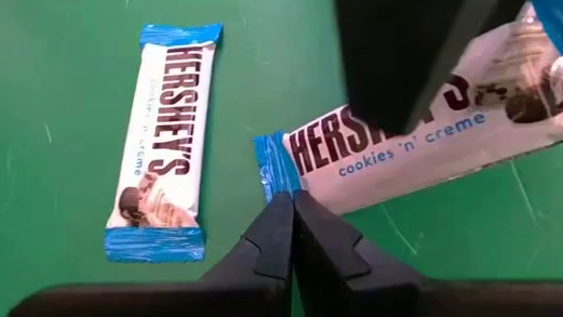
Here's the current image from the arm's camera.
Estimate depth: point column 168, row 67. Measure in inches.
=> ~5.2 inches
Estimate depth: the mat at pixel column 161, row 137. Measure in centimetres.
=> ~12.0 centimetres
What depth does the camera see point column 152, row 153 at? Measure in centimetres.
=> ~11.9 centimetres
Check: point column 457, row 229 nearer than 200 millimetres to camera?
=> yes
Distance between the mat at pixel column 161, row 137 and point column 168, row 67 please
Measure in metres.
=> ~0.030 metres
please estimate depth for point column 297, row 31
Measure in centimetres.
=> ~13.1 centimetres
